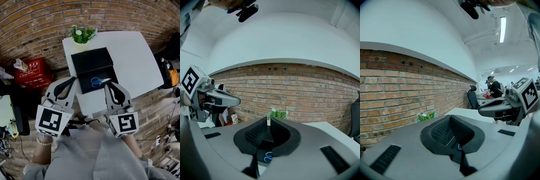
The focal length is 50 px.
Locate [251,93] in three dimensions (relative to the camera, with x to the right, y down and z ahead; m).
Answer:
(-0.254, 0.046, 0.707)

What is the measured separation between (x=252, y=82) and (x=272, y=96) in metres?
0.341

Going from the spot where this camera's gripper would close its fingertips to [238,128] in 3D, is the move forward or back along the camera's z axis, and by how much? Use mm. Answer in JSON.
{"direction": "back", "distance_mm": 51}

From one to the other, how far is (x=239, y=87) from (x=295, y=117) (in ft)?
2.931

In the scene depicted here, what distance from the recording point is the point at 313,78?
0.537 metres

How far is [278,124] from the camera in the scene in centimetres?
8.0

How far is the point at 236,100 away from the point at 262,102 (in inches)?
20.95

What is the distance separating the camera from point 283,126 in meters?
0.067

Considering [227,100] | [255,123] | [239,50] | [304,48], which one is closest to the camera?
[255,123]

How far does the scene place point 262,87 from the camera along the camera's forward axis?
674 mm

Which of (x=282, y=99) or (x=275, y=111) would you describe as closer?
(x=275, y=111)

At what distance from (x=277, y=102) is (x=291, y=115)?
231mm

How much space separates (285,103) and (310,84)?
14.62 inches

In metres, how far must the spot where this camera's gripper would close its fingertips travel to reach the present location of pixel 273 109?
0.377

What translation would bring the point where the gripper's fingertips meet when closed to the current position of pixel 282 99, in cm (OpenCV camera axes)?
(16.0, 5.1, 50.1)

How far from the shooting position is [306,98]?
1.791 ft

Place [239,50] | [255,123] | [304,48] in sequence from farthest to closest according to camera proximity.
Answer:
[239,50] → [304,48] → [255,123]

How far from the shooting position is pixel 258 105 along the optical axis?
0.670m

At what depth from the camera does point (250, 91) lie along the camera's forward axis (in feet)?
2.338

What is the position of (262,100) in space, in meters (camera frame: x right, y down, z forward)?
(-0.096, 0.128, 0.663)

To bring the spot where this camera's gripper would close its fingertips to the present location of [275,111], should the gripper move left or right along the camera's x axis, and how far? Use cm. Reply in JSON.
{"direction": "right", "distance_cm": 6.4}

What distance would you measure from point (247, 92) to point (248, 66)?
1.341 feet

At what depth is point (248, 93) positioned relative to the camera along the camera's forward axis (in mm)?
720

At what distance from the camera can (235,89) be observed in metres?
0.788

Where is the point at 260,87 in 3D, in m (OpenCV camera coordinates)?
(-0.116, -0.030, 0.680)

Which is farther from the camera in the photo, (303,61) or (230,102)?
(303,61)
